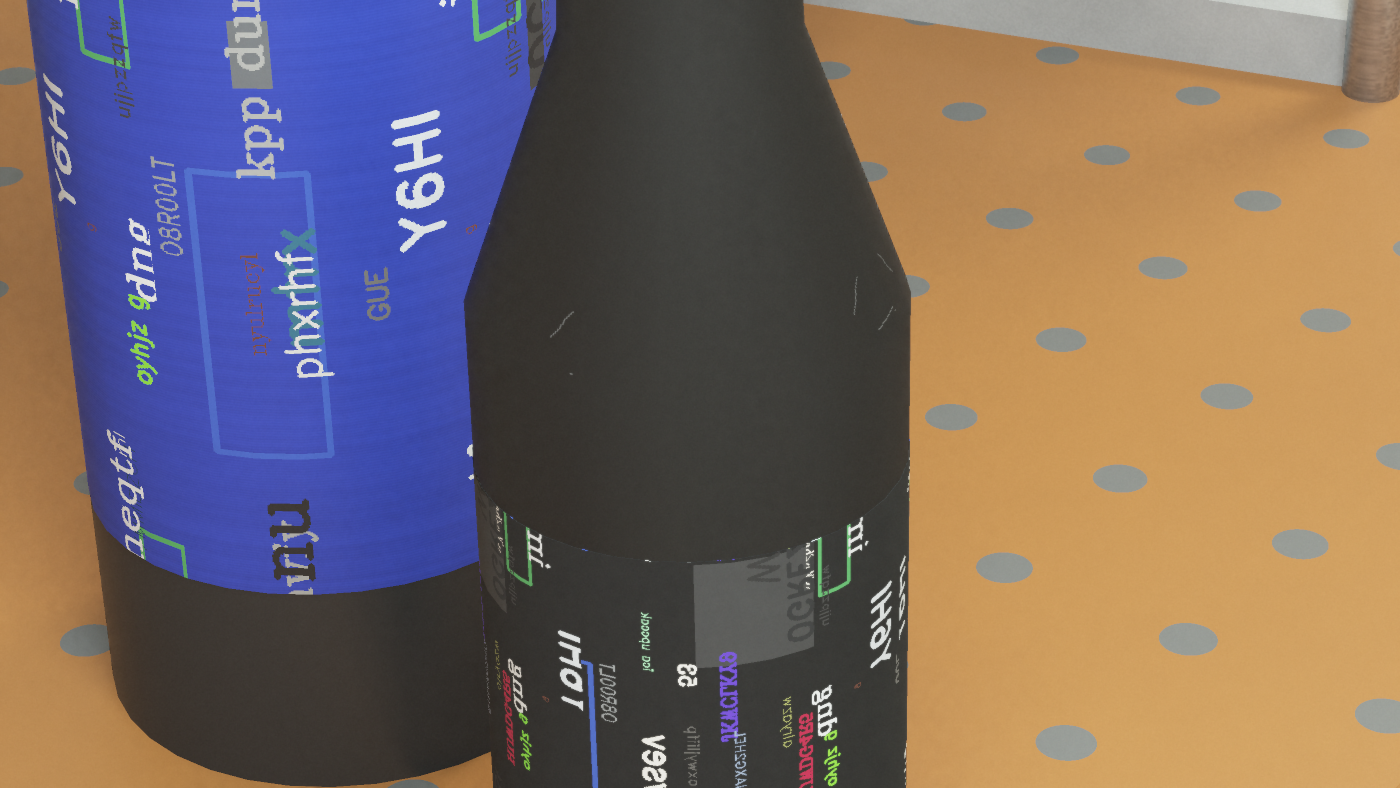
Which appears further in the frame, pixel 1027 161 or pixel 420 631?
pixel 1027 161

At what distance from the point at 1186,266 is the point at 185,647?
0.879 feet

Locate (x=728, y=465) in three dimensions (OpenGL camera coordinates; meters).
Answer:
(0.004, -0.009, -0.441)

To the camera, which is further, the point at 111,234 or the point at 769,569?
the point at 111,234

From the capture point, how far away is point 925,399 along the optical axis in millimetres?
713

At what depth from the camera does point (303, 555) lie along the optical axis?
1.892 ft

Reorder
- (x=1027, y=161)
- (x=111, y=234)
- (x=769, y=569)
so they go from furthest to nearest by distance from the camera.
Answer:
1. (x=1027, y=161)
2. (x=111, y=234)
3. (x=769, y=569)

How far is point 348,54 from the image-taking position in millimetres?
533

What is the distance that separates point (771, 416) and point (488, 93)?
130 millimetres

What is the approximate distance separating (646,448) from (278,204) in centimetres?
12.6

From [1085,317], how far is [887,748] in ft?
0.901

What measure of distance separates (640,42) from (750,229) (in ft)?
0.090

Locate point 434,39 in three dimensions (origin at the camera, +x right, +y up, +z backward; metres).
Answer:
(-0.042, 0.055, -0.539)

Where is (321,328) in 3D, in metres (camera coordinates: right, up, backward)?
(-0.061, 0.011, -0.555)

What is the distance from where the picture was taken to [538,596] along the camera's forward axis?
460 mm

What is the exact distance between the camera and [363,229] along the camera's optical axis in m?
0.548

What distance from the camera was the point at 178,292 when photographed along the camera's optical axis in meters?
0.556

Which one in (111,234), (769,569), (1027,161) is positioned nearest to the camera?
(769,569)

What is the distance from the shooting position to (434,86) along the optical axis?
0.543m

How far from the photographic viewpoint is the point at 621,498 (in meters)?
0.444

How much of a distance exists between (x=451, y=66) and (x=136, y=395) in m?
0.081

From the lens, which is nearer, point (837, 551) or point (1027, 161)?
point (837, 551)

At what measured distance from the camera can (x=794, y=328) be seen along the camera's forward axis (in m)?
0.438
